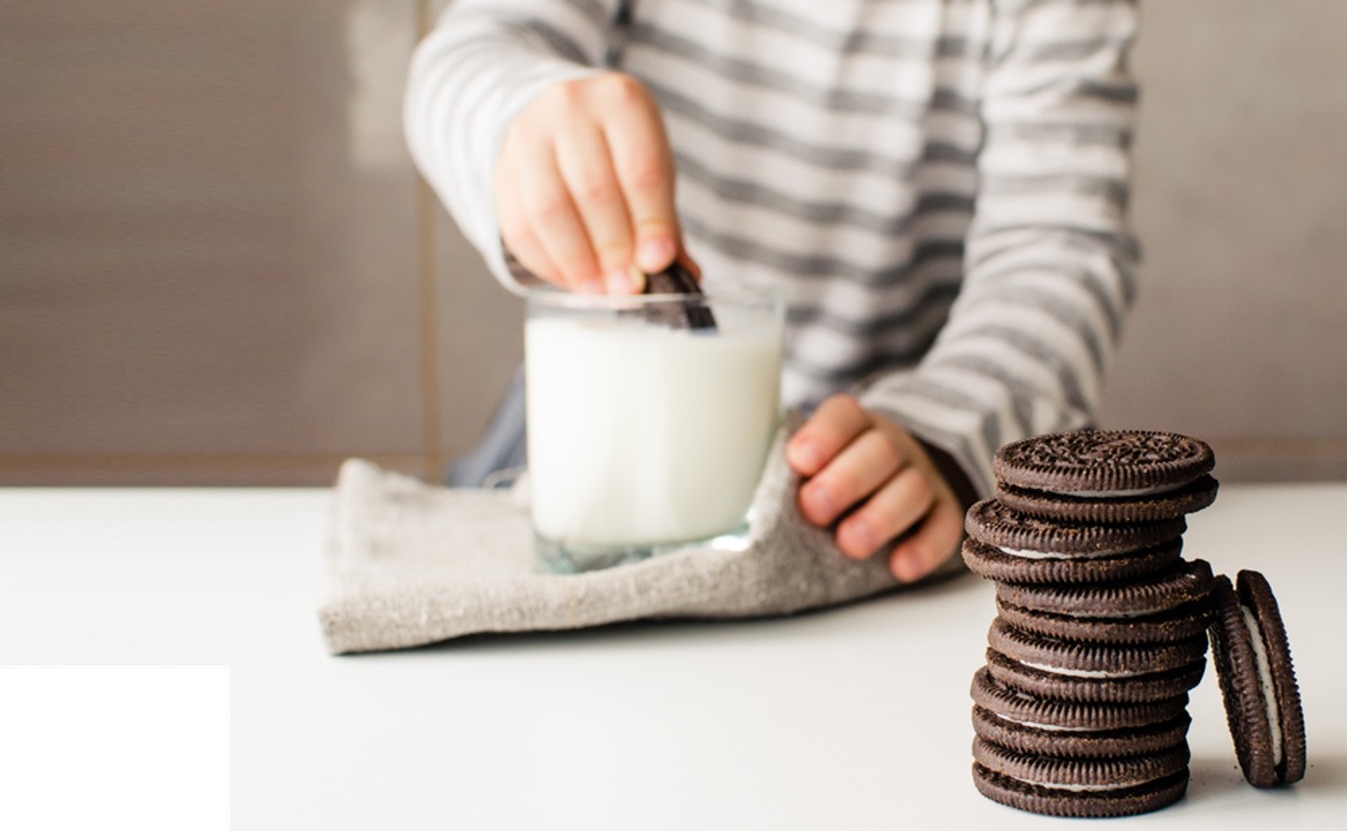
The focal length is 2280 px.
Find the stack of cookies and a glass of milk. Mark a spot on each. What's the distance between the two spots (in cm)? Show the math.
Stack of cookies: pixel (1090, 620), depth ≈ 49.3 cm
Glass of milk: pixel (645, 420), depth ≈ 64.7 cm
Offset in the image plane ≈ 10.7 cm
Depth offset = 64.7 − 49.3 = 15.4 cm
Straight-line distance = √(offset in the image plane² + depth offset²) = √(10.7² + 15.4²) = 18.8 cm
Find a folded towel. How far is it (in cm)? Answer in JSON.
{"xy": [496, 575], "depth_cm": 66.5}
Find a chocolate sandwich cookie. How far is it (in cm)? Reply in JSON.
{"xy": [1094, 684], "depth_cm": 49.3}
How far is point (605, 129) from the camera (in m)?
0.686
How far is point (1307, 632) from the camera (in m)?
0.625
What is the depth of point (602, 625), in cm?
63.7
